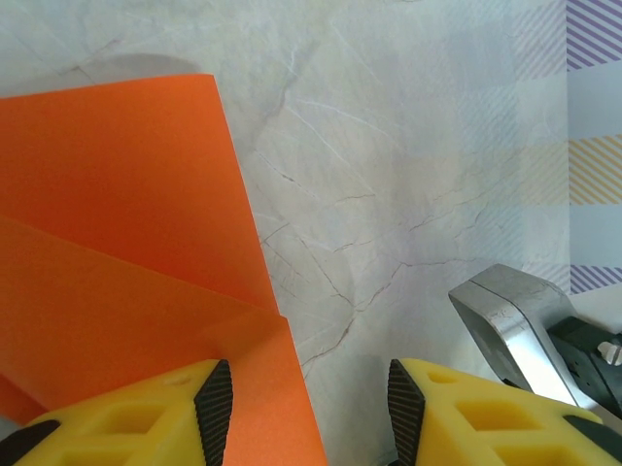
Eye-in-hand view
How far is the surface at 279,43 from the surface at 403,220? I need it in m.
0.092 m
farther from camera: the surface at 32,74 than the surface at 403,220? (Y/N)
N
In three-dimensional space, how far apart are the surface at 100,200 and the surface at 32,74? I need it in m.
0.025 m
What's the camera depth reading for the surface at 279,43? I need it in m.
0.112 m
Guess how far the surface at 100,200 is from the lens. I need it in m.
0.074 m
